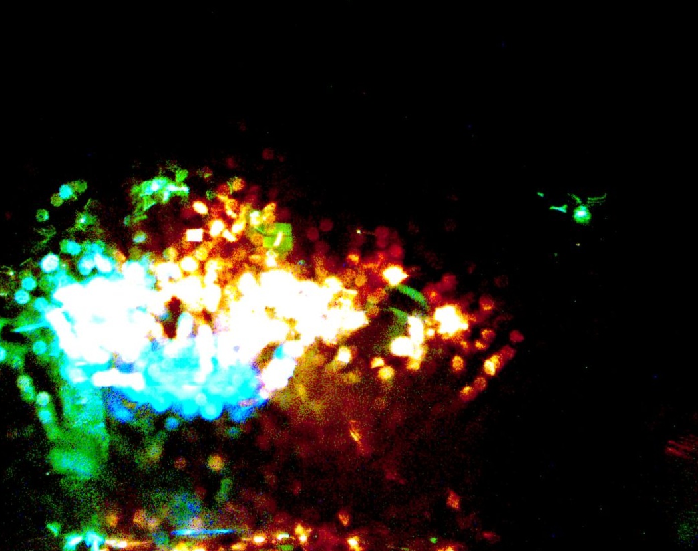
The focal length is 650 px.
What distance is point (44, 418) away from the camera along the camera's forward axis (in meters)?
6.92

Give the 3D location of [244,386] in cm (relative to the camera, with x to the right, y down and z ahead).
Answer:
(-99, 106, 613)

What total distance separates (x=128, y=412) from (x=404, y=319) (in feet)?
18.5

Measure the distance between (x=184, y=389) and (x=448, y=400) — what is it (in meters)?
3.93

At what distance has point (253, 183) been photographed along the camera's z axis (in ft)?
163

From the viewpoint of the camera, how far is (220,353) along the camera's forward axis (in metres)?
6.12

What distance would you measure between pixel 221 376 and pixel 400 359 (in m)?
4.90

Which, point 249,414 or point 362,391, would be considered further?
point 362,391

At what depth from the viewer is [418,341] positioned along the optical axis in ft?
34.9

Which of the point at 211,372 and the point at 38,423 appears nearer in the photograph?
the point at 211,372

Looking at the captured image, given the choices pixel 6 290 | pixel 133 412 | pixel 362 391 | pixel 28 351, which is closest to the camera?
pixel 133 412

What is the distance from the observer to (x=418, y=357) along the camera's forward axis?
10.7 meters

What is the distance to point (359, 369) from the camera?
10.7 metres

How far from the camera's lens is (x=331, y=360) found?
12961 mm

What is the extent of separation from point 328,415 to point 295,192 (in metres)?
43.6

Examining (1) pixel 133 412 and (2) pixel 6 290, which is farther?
(2) pixel 6 290

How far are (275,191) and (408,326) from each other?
40.6m

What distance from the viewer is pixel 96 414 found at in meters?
5.83

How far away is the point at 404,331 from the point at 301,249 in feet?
120

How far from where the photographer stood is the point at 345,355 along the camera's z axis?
1103cm

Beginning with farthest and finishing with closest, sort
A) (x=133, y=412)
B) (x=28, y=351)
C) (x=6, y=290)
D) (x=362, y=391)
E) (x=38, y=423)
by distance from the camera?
(x=6, y=290)
(x=28, y=351)
(x=362, y=391)
(x=38, y=423)
(x=133, y=412)

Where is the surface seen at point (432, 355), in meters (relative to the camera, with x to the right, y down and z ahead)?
(1.29, 1.26, 10.71)

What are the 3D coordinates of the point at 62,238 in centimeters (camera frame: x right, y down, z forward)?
(-688, -90, 1473)
